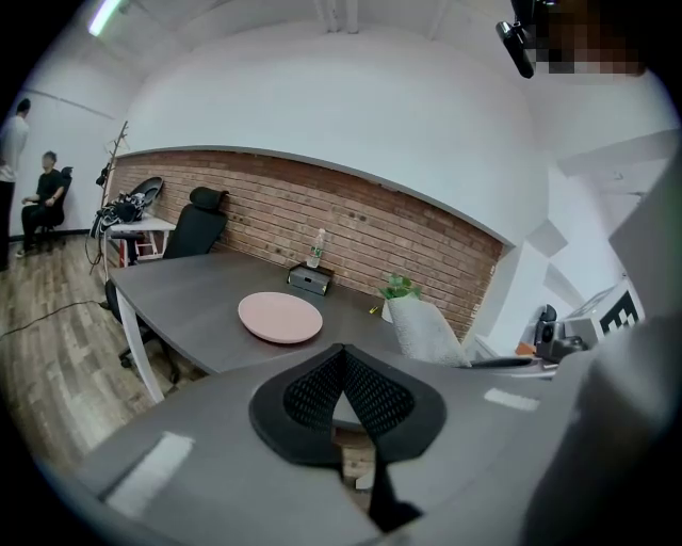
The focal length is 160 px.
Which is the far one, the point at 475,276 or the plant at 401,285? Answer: The point at 475,276
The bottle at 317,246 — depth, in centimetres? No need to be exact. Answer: 92 cm
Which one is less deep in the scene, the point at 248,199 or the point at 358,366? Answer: The point at 358,366
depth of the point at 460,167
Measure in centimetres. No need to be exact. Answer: 74 cm
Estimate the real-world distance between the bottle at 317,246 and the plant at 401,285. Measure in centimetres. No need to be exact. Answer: 51 cm
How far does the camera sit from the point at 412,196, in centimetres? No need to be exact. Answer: 92 cm
